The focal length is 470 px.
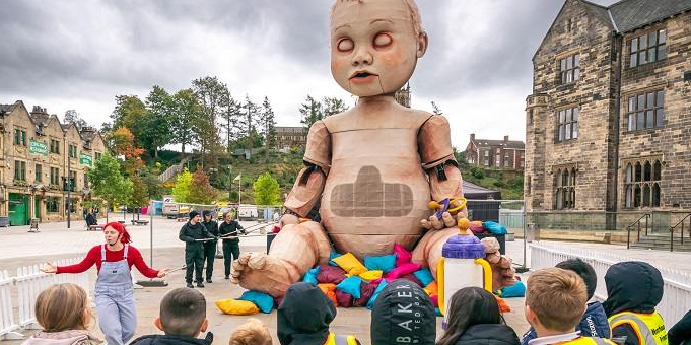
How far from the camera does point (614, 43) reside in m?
21.8

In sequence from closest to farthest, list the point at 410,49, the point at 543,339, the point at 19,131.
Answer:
the point at 543,339 < the point at 410,49 < the point at 19,131

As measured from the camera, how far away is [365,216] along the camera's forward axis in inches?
228

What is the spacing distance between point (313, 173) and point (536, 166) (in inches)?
826

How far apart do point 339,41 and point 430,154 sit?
1.80 m

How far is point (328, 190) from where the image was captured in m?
6.03

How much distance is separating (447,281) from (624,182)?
2007 cm

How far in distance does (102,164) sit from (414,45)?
30.7 m

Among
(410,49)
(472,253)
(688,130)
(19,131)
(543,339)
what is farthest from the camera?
(19,131)

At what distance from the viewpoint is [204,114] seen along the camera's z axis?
192ft

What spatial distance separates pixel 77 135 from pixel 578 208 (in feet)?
123

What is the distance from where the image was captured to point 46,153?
34.5m

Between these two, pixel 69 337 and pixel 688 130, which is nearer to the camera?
pixel 69 337

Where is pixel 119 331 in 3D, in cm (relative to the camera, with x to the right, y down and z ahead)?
(-207, 145, 426)

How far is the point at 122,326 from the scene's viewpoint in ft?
14.5

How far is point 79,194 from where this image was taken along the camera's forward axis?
3880 centimetres

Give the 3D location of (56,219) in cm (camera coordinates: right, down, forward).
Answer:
(-2249, 366, 3574)

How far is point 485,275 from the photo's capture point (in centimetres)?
485

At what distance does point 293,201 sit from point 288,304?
3.96 metres

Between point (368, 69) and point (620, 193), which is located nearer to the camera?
point (368, 69)

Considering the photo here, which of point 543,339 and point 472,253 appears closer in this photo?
point 543,339

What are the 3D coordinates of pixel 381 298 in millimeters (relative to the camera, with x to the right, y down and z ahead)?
(148, 534, 2026)

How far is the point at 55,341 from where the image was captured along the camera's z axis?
213cm
